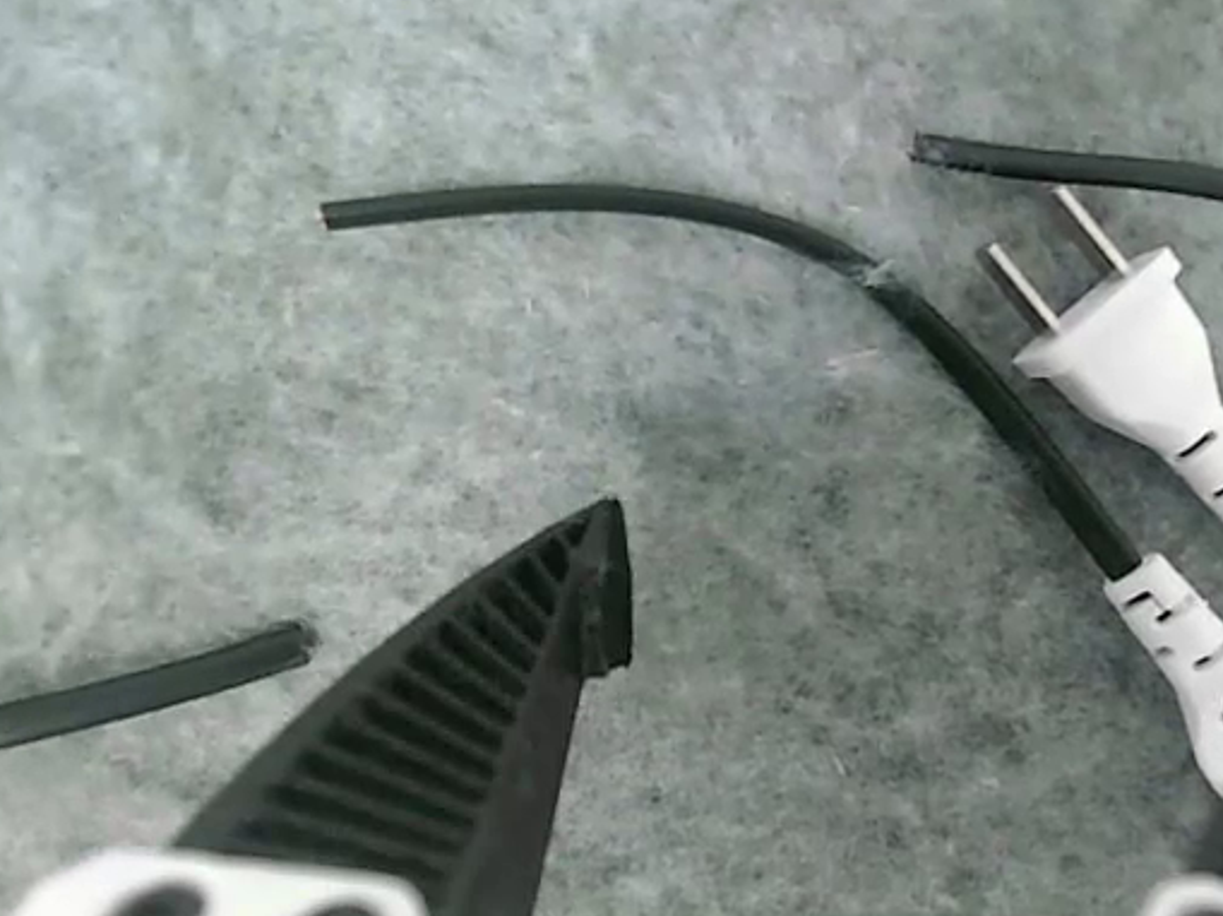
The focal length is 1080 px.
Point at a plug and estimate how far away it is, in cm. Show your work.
Pixel: (1130, 352)
Opposite edges: (1101, 423), (1191, 304)
Size in the image = sqrt((1191 - 1101)^2 + (423 - 304)^2) = 149 px
Real size ≈ 2.0 cm
Distance from the camera = focal length * real size / size in the image = 1080 * 2.0 / 149 = 14.5 cm
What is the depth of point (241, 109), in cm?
14.4
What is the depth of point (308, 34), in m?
0.146
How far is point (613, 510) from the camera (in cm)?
12.5
